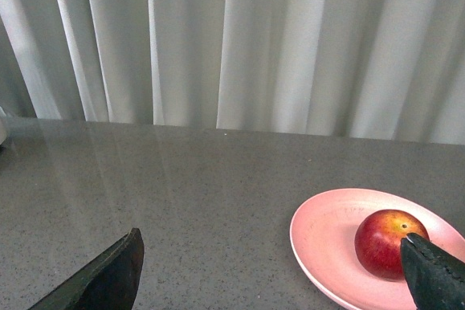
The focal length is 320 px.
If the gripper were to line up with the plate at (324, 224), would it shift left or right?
right

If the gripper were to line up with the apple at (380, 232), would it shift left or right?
right

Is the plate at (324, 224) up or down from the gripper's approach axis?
down

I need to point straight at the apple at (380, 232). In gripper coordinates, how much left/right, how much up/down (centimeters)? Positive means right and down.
(15.0, 16.7)

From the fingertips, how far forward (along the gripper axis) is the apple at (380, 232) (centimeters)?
20.1

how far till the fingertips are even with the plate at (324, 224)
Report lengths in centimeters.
28.7

